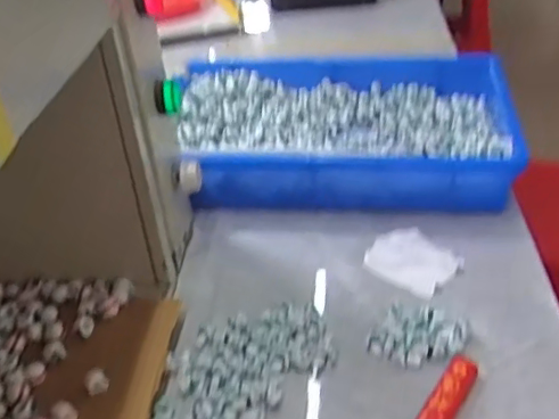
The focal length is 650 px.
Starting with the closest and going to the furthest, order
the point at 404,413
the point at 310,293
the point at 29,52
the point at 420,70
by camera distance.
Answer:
the point at 404,413 < the point at 29,52 < the point at 310,293 < the point at 420,70

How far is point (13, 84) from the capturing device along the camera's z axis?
0.47 metres

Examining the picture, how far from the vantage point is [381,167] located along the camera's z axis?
0.55 metres

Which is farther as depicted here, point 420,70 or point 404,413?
point 420,70

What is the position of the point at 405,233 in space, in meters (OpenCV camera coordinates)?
(0.109, 0.021, 0.555)

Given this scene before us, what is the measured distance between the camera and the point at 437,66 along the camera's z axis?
0.75m

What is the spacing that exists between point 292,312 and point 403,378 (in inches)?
3.76

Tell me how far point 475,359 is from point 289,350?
0.415ft

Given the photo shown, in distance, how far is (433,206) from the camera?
1.909ft

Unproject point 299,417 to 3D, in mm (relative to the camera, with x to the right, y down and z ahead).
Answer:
(13, 131, 409)

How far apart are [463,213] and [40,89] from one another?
37.0cm

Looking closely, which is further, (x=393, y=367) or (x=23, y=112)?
(x=23, y=112)

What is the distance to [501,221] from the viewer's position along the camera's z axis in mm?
575

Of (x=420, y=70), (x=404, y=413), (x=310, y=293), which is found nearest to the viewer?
(x=404, y=413)

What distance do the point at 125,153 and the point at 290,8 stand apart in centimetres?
74.8

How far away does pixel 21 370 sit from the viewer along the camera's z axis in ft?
1.42

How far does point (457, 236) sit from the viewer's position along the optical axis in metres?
0.56

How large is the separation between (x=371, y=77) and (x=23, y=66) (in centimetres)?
41.9

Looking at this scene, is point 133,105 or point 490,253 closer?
point 133,105

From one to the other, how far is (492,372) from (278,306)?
0.16m

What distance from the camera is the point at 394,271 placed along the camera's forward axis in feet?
1.72

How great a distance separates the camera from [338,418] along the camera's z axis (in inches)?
16.10

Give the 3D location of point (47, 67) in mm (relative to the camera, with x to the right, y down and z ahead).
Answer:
(-162, -99, 457)
